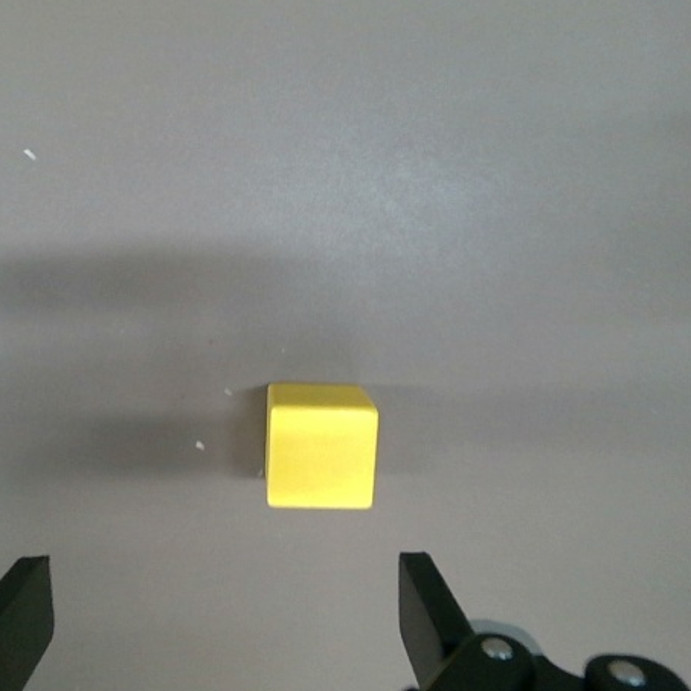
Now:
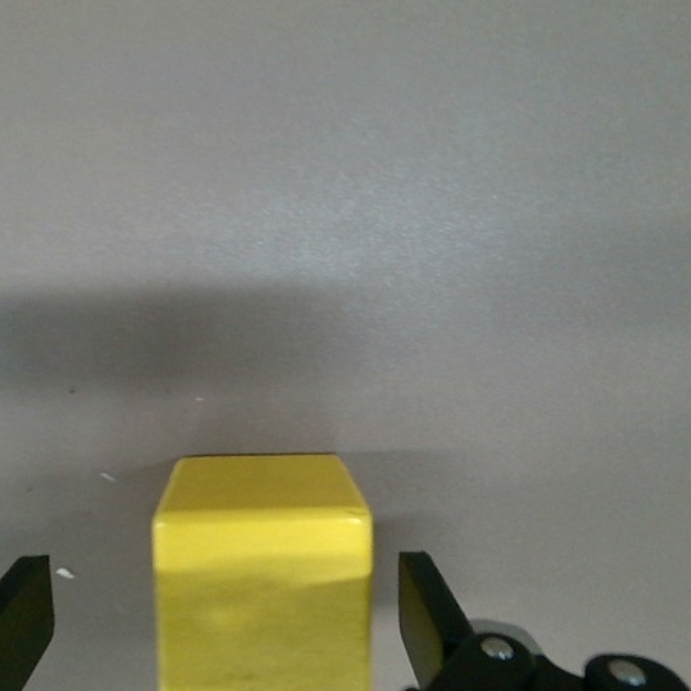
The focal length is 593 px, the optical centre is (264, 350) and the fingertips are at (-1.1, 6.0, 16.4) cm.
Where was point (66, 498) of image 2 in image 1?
[203, 403]
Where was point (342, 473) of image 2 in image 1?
[363, 395]
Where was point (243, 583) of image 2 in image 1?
[313, 442]
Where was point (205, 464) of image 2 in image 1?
[286, 386]
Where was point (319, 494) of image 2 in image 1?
[352, 402]
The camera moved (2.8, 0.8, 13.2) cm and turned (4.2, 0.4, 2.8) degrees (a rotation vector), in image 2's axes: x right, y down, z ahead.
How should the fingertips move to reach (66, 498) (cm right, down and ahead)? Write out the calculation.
Same point in image 1: (203, 403)
Lens distortion: small
Without the rotation = (203, 403) rotated by (-4.2, -0.4, -2.8) degrees = (202, 450)
Parallax in x = 202 - 66 = 136 px
Pixels from centre = 202 - 264 = -62 px
Depth = (focal length * move right - pixels from centre * move ahead) / parallax = (593 * 2.8 - (-62) * 13.2) / 136 = (1660.4 - (-818.4)) / 136 = 2478.8 / 136 = 18.2 cm
Right of the camera = (x - centre x) * depth / focal length = (66 - 264) * 18.2 / 593 = -6.1 cm
Down from the camera = (y - centre y) * depth / focal length = (498 - 350) * 18.2 / 593 = 4.5 cm
Offset = (right, down, depth) - fingertips = (-6.1, 4.5, 18.2) - (-1.1, 6.0, 16.4) = (-5.0, -1.5, 1.8) cm
Between the fingers? no
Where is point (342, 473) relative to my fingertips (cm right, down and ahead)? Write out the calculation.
Same point in image 1: (363, 395)
Lens distortion: small
Without the rotation = (363, 395) rotated by (-4.2, -0.4, -2.8) degrees = (363, 434)
Parallax in y = 434 - 473 = -39 px
Pixels from centre = 434 - 350 = 84 px
Depth = (focal length * move down - pixels from centre * move ahead) / parallax = (593 * 0.8 - 84 * 13.2) / (-39) = (474.4 - 1108.8) / (-39) = -634.4 / (-39) = 16.3 cm
Right of the camera = (x - centre x) * depth / focal length = (342 - 264) * 16.3 / 593 = 2.1 cm
Down from the camera = (y - centre y) * depth / focal length = (473 - 350) * 16.3 / 593 = 3.4 cm
Offset = (right, down, depth) - fingertips = (2.1, 3.4, 16.3) - (-1.1, 6.0, 16.4) = (3.2, -2.6, -0.1) cm
Between the fingers? no
